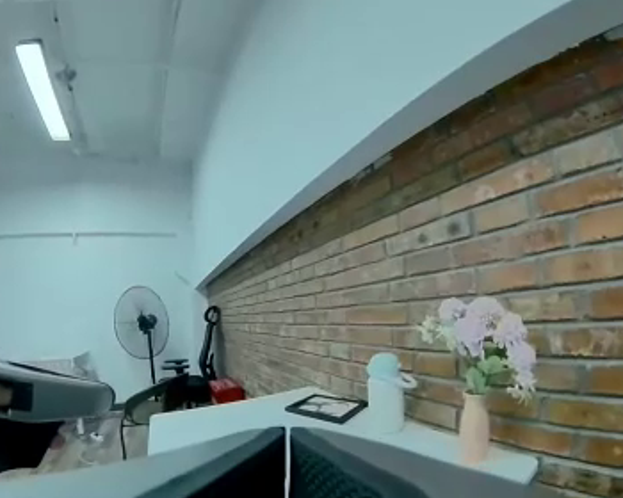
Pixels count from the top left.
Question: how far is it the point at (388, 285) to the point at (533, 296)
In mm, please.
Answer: 353 mm or so.

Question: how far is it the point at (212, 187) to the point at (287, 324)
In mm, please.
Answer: 1408 mm or so.

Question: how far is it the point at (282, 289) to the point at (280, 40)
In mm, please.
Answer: 1132 mm or so.

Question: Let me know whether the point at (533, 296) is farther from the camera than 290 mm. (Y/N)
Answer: Y.

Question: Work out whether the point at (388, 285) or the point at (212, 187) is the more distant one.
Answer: The point at (212, 187) lies farther out.

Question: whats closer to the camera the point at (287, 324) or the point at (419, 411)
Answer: The nearer one is the point at (419, 411).

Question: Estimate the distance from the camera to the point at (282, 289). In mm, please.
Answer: 1270 mm or so.

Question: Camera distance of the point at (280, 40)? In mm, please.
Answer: About 1046 mm.

